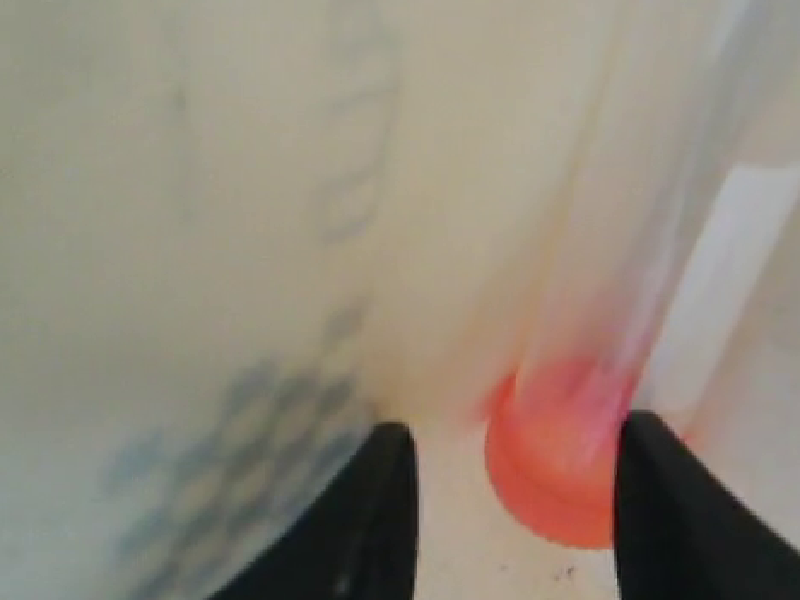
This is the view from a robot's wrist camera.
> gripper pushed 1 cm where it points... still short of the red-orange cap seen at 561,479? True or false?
true
